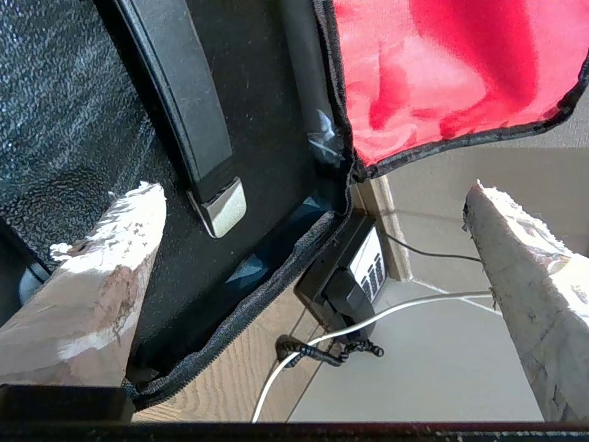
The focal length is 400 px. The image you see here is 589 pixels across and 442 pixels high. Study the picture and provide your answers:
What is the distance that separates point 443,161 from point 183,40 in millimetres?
354

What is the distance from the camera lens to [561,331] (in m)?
0.08

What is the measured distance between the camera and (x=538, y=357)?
8.7cm

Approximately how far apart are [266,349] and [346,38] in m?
0.46

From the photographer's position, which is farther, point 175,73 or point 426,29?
point 426,29

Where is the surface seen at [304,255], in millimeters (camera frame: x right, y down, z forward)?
(6, 23, 263)

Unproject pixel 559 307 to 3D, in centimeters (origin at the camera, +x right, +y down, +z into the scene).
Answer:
(5.3, 1.7, 8.0)

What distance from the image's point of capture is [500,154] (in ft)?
1.31

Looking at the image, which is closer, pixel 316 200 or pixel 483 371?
pixel 316 200

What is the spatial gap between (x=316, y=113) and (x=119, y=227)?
0.19 metres

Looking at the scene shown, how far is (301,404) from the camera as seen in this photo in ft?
2.32

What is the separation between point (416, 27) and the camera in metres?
0.25

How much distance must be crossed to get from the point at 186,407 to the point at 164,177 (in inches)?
15.10

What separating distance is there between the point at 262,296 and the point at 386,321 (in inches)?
21.81

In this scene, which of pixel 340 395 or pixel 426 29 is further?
pixel 340 395

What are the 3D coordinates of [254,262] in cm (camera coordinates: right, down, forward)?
(-2.6, 2.7, 25.4)

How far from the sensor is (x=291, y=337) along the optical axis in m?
0.62

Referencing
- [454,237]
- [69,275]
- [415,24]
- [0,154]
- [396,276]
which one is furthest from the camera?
[396,276]

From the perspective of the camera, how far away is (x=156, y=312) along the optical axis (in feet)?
0.70

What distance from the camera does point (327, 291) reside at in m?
0.58

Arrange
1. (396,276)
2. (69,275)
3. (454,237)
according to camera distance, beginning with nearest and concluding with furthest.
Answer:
(69,275)
(454,237)
(396,276)

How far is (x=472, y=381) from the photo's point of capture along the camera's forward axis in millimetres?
633

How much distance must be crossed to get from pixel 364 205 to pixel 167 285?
1.441 feet
